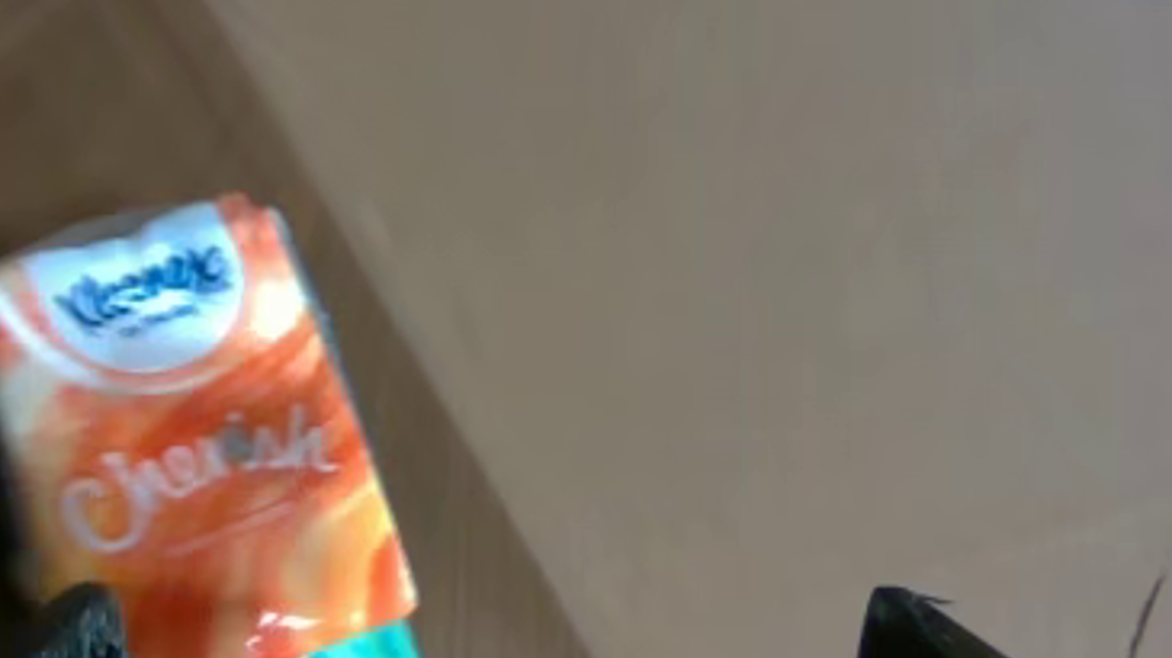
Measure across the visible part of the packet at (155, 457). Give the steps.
Physical size ≈ 5.2 cm
Endpoints: (15, 504), (344, 394)
Apparent size = sqrt((344 - 15)^2 + (504 - 394)^2) = 347 px
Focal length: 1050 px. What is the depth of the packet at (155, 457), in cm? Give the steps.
Distance = focal length * physical size / apparent size = 1050 * 5.2 / 347 = 15.7 cm
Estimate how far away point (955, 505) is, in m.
0.41
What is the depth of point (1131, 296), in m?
0.36
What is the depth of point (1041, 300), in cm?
36.3
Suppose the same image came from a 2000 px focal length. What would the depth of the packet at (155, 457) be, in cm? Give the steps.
Distance = focal length * physical size / apparent size = 2000 * 5.2 / 347 = 30.0 cm
